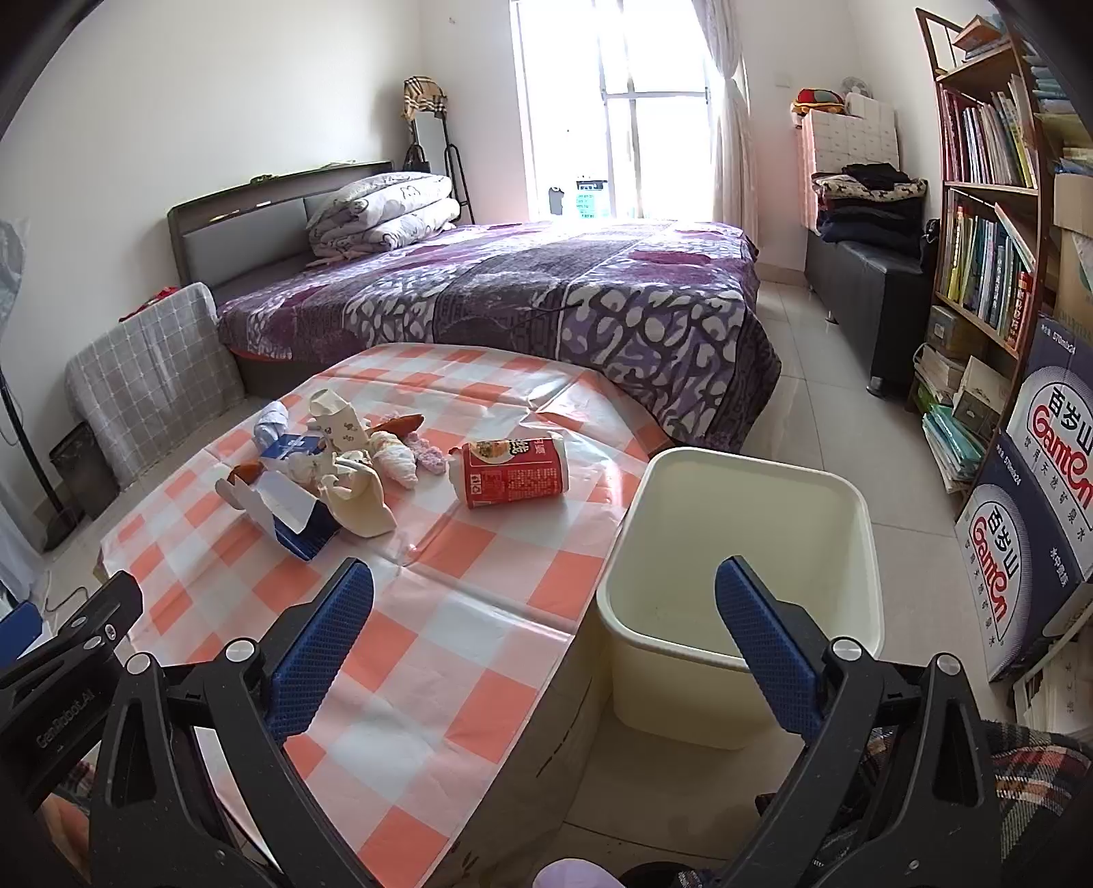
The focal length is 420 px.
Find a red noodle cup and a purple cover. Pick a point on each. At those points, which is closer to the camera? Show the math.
Red noodle cup: at (491, 473), depth ~ 34.8 cm
Purple cover: at (643, 303), depth ~ 59.7 cm
Depths: 34.8 < 59.7
Closer: red noodle cup
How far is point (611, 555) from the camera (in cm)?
30.8
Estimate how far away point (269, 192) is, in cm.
148.7
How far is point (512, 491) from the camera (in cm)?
35.2
